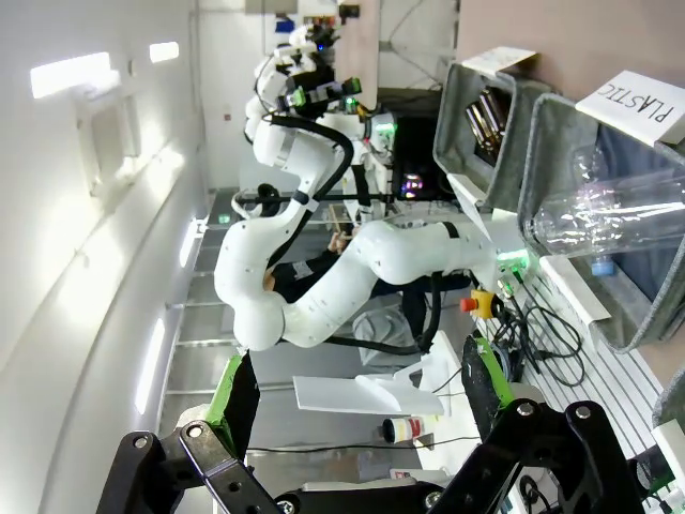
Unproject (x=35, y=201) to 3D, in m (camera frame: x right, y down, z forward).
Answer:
(-1.571, -0.319, 1.545)

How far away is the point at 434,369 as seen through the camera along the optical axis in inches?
45.51

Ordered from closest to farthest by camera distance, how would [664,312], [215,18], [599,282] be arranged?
[664,312] → [599,282] → [215,18]

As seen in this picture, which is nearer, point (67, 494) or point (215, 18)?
point (67, 494)

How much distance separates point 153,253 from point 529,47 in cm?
339.1

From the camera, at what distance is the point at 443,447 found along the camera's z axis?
3.675ft

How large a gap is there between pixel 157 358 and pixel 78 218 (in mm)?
1385

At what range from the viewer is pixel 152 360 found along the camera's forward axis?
110.53 inches

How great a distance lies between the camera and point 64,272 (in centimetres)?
179.7

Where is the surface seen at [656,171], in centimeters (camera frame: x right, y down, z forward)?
(37.2, -10.9, 34.5)

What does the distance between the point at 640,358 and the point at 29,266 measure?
2270 mm

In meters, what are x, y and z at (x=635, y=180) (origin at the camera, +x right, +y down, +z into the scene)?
(0.366, -0.105, 0.383)

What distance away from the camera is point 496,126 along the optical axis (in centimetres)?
64.9

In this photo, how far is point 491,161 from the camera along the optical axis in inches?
28.84

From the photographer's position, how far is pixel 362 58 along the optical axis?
1.802 m

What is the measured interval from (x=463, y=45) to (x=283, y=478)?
2614 mm

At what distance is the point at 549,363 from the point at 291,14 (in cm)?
511.2

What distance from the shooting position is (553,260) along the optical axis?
1.574 feet

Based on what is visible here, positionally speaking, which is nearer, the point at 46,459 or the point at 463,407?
the point at 463,407

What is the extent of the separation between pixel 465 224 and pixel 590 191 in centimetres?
44.0

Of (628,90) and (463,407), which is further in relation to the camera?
(463,407)

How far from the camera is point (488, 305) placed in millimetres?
995

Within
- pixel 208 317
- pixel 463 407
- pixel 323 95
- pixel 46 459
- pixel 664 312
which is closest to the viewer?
pixel 664 312
